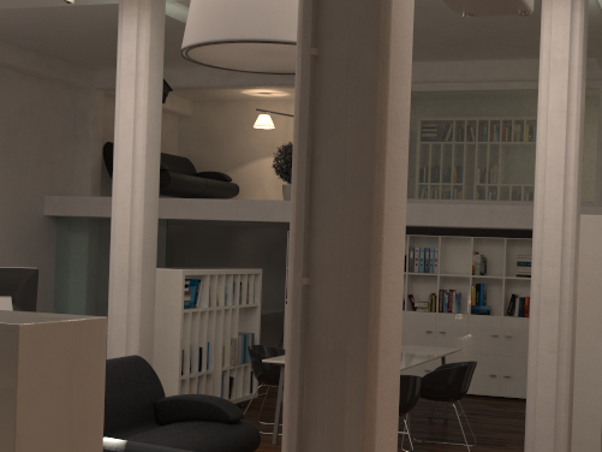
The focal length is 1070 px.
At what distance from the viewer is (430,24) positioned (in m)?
14.6

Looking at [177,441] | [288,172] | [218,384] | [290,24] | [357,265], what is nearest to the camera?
[357,265]

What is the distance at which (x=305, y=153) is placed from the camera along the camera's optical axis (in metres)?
4.45

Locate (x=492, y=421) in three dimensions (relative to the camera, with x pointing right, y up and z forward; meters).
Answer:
(2.55, -2.61, 14.07)

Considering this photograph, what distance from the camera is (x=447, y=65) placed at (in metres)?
17.3

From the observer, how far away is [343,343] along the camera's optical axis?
4.37 m

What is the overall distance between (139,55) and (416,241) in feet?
22.0

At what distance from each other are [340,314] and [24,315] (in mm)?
1255

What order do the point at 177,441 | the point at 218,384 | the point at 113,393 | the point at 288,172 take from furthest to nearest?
the point at 288,172, the point at 218,384, the point at 113,393, the point at 177,441

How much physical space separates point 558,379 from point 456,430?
3.20 meters

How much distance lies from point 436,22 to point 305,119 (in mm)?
10388

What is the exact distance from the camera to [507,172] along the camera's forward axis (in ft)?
55.9

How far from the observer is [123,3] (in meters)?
12.1

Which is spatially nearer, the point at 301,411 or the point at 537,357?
the point at 301,411

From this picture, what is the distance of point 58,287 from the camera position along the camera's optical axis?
758 inches

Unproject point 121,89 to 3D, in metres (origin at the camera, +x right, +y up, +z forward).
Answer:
(-2.00, 1.52, 12.06)

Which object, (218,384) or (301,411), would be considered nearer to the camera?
(301,411)

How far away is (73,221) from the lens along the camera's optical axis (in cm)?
1919

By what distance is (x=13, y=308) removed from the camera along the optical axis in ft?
45.7

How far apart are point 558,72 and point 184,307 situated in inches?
210

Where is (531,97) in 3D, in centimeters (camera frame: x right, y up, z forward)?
(368, 204, 1694)

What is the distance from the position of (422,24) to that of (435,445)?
5.82 meters

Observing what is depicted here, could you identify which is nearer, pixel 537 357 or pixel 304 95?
pixel 304 95
